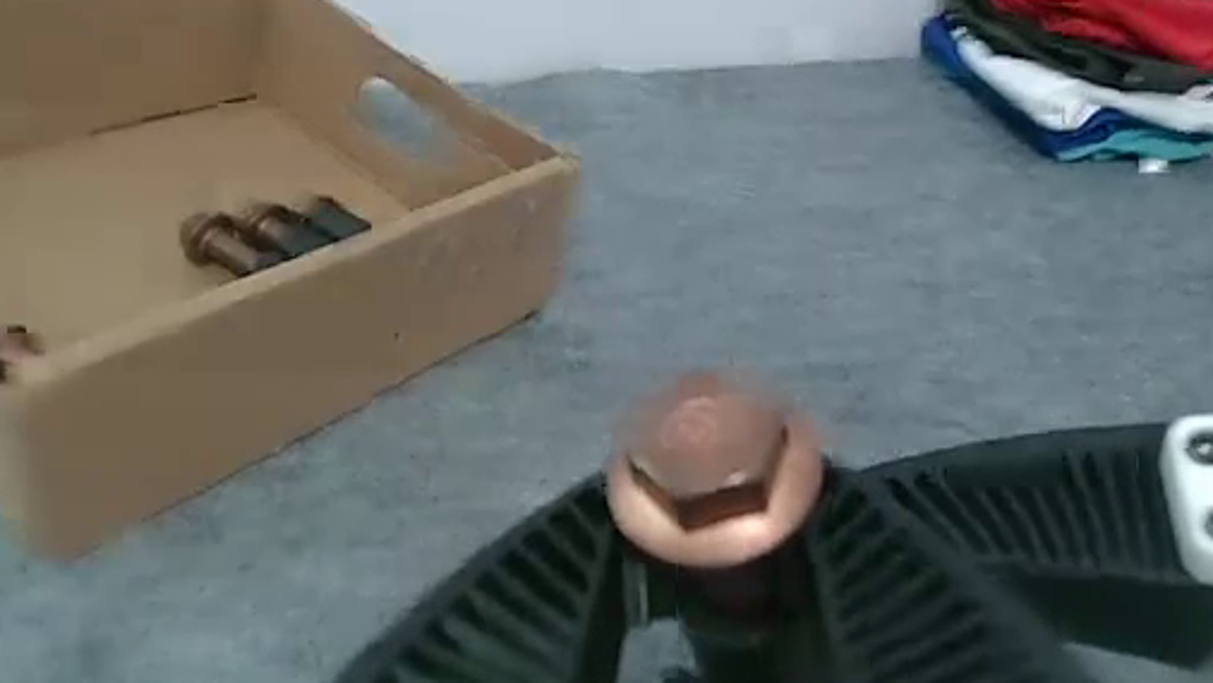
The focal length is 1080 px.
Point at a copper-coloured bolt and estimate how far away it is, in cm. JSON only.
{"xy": [715, 473], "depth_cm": 11.3}
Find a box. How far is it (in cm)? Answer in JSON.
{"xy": [166, 92], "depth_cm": 44.7}
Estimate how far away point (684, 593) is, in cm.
12.0
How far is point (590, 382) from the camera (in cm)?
39.7
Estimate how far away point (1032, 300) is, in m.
0.522
